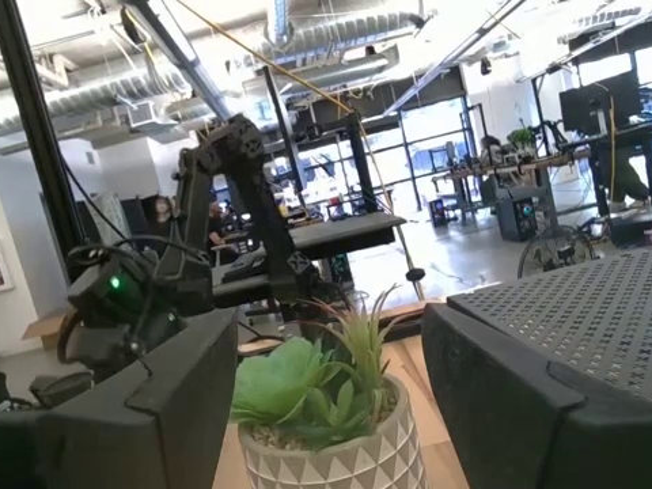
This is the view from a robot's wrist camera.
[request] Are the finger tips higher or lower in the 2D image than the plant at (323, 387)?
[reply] higher
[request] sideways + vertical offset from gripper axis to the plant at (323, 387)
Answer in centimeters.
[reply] right by 1.2 centimeters / down by 14.7 centimeters
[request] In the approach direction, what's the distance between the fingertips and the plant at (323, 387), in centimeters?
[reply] 16.1 centimeters
